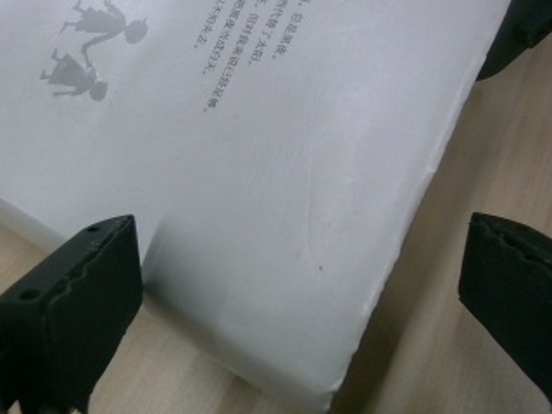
[request] whats closer to the camera the spot at column 85, row 285 or the spot at column 163, row 28
[reply] spot at column 85, row 285
[request] How far does the spot at column 192, row 390 sit from the spot at column 163, row 28, in millimetres? Just the number.
[reply] 119
[request] From the camera, how far is the spot at column 328, row 249, in millimetres? Just the number.
[reply] 96
[request] I'd like to know which is nearer the camera: the spot at column 192, row 390 or the spot at column 487, row 18.
[reply] spot at column 487, row 18
[request] What's the camera depth reading for the spot at column 476, row 332, in millimetres? Just the number.
[reply] 124
[request] For this image, determine the depth of the spot at column 311, row 64. (in millimetres) Just the number.
[reply] 105
